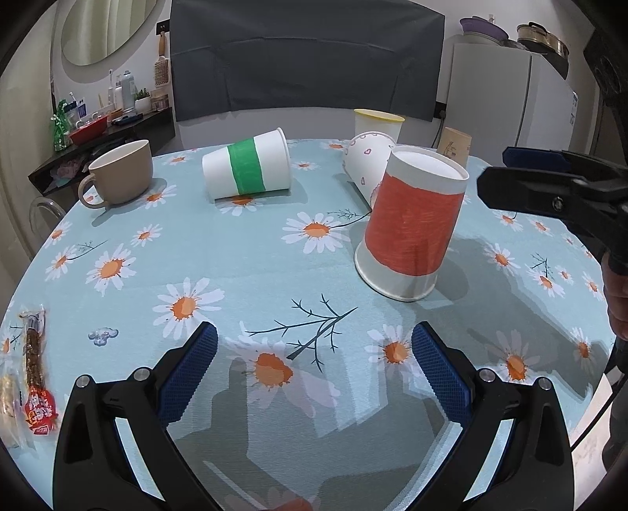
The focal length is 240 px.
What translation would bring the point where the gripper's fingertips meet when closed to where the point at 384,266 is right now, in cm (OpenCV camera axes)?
(4.8, -2.8, 2.8)

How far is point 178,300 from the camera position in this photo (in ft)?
0.500

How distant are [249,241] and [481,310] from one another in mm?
206

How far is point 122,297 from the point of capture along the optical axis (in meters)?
0.147

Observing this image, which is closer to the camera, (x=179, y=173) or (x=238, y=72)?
(x=179, y=173)

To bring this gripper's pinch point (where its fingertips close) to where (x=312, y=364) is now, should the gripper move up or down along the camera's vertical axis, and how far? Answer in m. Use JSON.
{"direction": "down", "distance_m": 0.027}

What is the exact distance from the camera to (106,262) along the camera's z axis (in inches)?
6.78

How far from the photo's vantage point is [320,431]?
0.099 m

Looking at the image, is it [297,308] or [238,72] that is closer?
[297,308]

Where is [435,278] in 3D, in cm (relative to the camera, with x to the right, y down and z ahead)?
(9.3, 1.7, 16.7)

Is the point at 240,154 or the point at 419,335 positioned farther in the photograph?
the point at 240,154

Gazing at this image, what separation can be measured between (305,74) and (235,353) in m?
0.987

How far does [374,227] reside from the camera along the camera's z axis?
0.160 m

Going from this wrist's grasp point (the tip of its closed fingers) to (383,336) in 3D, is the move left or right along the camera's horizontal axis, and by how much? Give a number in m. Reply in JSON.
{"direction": "right", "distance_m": 0.045}

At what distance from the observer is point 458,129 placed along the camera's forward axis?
2.854 ft

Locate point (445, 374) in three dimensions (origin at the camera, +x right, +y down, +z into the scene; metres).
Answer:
(0.048, 0.043, 0.071)

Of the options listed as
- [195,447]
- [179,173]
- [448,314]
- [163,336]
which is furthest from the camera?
[179,173]

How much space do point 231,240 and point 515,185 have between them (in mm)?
206

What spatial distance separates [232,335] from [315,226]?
0.419 ft

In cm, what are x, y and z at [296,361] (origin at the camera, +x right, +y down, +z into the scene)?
(-0.9, 6.0, 12.9)

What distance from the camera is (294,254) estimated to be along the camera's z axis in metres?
0.196

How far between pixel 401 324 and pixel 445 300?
48 mm

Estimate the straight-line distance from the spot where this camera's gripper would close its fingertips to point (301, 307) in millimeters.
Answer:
28

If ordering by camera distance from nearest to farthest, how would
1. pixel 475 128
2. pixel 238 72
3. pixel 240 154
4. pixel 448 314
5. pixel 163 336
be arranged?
pixel 163 336, pixel 448 314, pixel 240 154, pixel 238 72, pixel 475 128

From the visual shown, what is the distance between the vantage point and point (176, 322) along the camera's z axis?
139 millimetres

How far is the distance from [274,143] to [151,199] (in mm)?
182

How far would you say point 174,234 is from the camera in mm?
209
